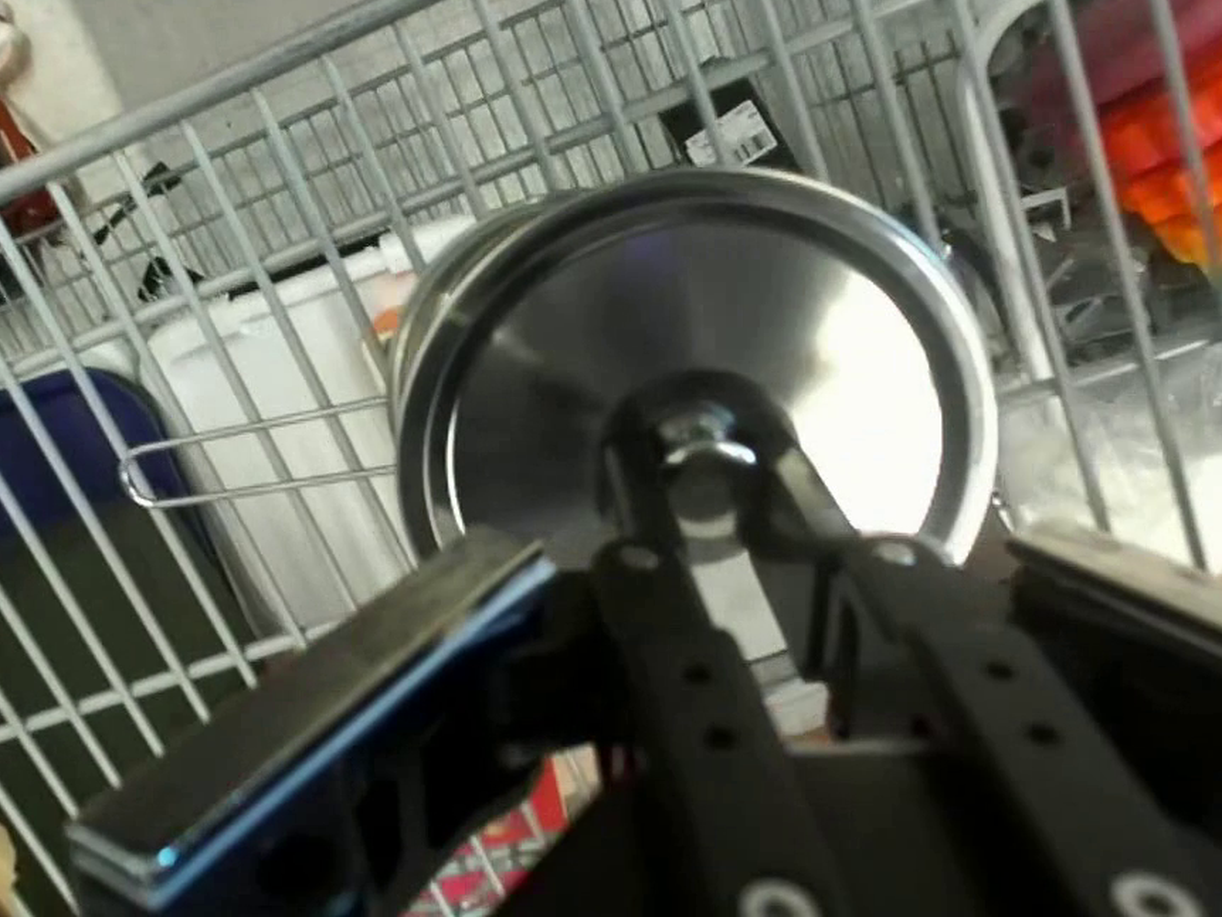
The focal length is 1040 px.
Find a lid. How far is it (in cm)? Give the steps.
Location: (706, 269)
Edges: (409, 371), (985, 360)
Size in the image = sqrt((985 - 409)^2 + (371 - 360)^2) = 576 px
Physical size: about 10.6 cm
Distance = focal length * physical size / size in the image = 1040 * 10.6 / 576 = 19.1 cm
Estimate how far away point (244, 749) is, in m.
0.09
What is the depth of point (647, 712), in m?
0.10
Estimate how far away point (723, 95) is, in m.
0.69
